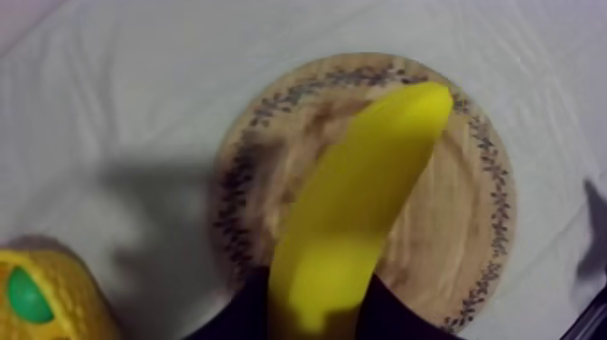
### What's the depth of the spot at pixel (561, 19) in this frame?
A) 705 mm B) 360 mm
B)

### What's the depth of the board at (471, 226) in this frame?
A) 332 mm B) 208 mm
A)

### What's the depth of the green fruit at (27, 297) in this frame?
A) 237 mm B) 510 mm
A)

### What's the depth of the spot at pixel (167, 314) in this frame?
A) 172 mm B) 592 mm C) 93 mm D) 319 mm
D)

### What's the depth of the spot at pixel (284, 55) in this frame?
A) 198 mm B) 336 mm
B)

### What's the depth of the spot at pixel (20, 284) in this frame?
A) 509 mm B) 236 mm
B)

